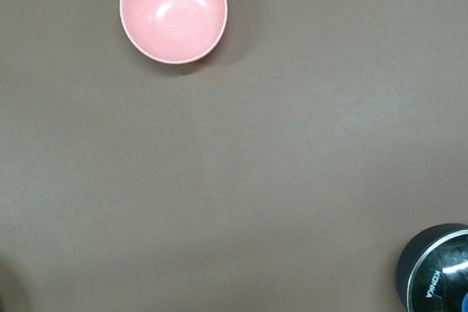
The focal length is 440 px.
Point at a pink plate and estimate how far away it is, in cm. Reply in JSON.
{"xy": [173, 1], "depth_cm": 59.6}
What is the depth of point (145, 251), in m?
0.638
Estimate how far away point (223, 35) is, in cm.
60.7
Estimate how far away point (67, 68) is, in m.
0.610
